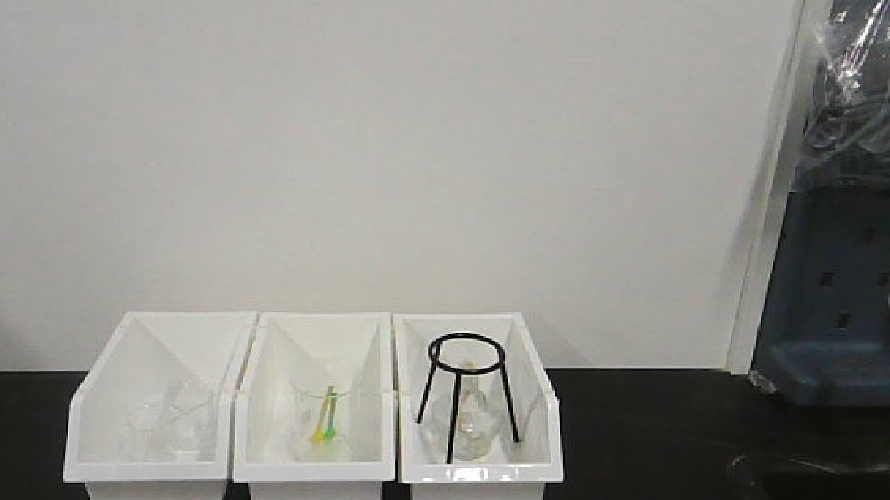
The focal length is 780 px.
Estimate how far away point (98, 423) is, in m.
0.791
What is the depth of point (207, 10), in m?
0.846
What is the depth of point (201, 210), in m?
0.929
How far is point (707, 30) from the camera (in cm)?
85.8
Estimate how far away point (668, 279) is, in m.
0.981
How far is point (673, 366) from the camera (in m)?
1.032
